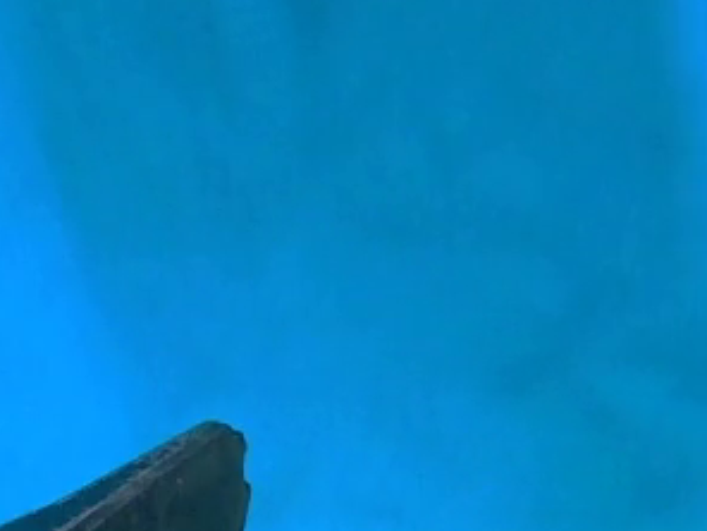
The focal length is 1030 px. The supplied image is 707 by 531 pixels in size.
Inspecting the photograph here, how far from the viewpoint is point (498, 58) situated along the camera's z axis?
0.18 meters

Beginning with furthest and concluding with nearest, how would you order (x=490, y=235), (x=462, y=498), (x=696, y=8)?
(x=462, y=498) → (x=490, y=235) → (x=696, y=8)

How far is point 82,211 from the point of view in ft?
0.70

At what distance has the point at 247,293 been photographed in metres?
0.21

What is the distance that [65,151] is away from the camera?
211mm

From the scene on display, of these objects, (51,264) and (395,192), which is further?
(51,264)

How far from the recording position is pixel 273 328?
209 millimetres

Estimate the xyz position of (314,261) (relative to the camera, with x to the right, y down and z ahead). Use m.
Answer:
(-0.007, -0.001, 0.201)

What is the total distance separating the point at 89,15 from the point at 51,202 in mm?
38

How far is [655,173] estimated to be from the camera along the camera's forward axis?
173mm

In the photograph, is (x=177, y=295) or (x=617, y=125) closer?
(x=617, y=125)

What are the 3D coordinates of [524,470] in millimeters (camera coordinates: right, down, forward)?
(34, 41, 201)

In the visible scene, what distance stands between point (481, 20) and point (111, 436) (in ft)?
0.40

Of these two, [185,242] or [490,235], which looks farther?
[185,242]

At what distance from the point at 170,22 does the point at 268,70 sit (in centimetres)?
1.9

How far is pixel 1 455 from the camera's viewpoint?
24.3cm

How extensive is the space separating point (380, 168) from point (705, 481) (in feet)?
0.28

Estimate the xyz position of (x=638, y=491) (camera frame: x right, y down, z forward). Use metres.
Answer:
(0.056, 0.044, 0.194)

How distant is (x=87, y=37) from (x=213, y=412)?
7.7cm

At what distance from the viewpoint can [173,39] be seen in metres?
0.20

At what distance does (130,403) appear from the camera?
0.23 metres

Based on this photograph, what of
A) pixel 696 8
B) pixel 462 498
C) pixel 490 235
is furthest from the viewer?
pixel 462 498

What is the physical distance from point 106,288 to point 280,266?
3.8 centimetres
